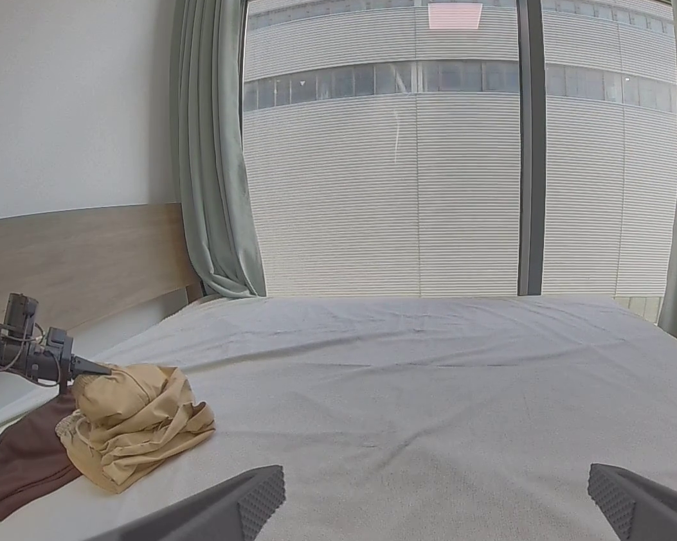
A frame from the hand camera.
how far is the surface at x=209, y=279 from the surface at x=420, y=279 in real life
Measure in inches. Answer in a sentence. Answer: The direct distance between the surface at x=420, y=279 and the surface at x=209, y=279 works out to 39.8 in.
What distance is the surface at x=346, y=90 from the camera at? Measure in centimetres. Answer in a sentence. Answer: The distance between the lens and the surface at x=346, y=90 is 153.6 cm.
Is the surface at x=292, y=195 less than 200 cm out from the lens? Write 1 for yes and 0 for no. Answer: 1
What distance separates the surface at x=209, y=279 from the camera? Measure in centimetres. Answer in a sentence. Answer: Measured from the camera, the surface at x=209, y=279 is 161.8 cm away.
